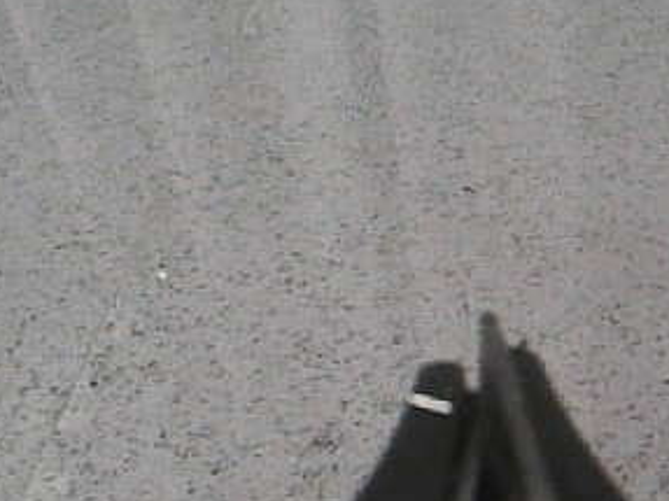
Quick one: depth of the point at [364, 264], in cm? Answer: 41.3 cm
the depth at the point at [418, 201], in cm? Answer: 44.0 cm
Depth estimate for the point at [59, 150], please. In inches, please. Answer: 20.2 in
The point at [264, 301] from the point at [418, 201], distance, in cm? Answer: 7.5 cm
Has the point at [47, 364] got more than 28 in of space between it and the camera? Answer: No
